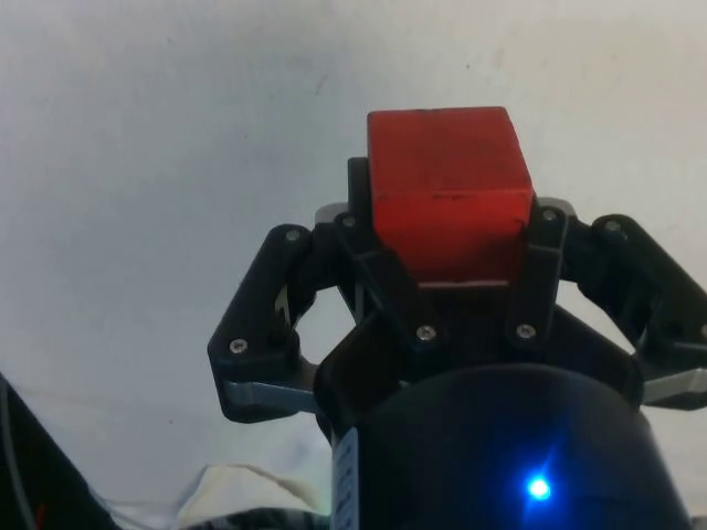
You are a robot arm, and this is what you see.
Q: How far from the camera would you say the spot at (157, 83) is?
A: Close to 37.6 cm.
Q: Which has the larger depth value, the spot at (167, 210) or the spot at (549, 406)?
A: The spot at (167, 210) is the farther one.
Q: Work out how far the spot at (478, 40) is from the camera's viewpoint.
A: I'd say 36.3 cm.
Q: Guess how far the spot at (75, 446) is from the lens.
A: Close to 66.4 cm.
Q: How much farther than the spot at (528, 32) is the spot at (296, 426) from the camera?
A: The spot at (296, 426) is farther by 28.7 cm.
